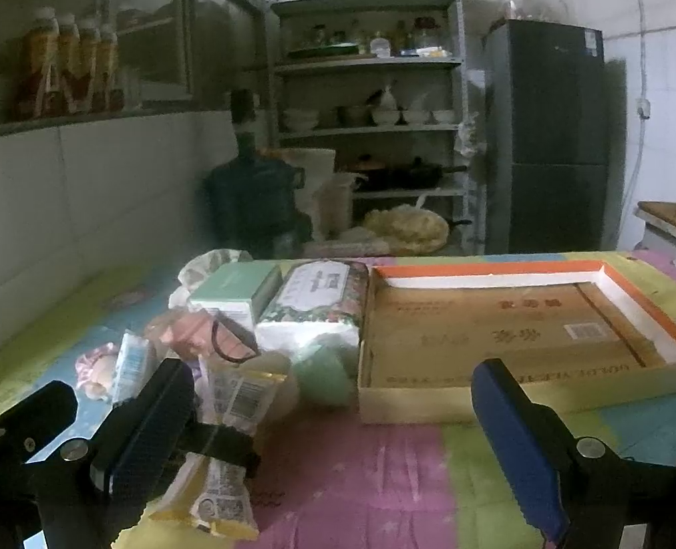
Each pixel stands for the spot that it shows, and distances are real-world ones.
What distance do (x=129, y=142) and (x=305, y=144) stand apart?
1495 millimetres

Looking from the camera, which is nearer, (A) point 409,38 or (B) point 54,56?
(B) point 54,56

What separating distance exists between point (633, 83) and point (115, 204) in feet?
7.484

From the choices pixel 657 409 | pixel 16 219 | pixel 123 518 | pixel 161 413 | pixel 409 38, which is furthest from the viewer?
pixel 409 38

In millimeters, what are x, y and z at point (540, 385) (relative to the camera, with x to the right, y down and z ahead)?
(139, 78, 252)

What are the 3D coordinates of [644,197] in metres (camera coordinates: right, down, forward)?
(1.562, -0.367, 1.641)

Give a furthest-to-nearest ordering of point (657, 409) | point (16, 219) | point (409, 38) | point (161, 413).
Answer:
point (409, 38) → point (16, 219) → point (657, 409) → point (161, 413)

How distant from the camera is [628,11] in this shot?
1.383 metres

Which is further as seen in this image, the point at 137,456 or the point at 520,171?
the point at 520,171

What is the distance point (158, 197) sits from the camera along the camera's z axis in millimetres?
861

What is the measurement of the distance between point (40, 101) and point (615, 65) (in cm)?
246.9

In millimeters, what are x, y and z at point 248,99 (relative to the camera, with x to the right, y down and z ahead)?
(-252, -486, 1060)

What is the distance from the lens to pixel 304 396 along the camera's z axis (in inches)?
11.87

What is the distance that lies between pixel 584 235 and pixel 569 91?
2.576ft

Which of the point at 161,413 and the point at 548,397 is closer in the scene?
the point at 161,413

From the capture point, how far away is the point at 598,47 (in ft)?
4.867

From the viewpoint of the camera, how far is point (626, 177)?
5.867ft

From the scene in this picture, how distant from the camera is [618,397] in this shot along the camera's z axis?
0.251 meters

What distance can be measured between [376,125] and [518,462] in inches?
81.69

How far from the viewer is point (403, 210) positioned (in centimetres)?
141.9

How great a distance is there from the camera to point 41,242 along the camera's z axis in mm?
483

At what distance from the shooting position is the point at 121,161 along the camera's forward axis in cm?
70.1

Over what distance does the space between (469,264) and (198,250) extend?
83.5 cm
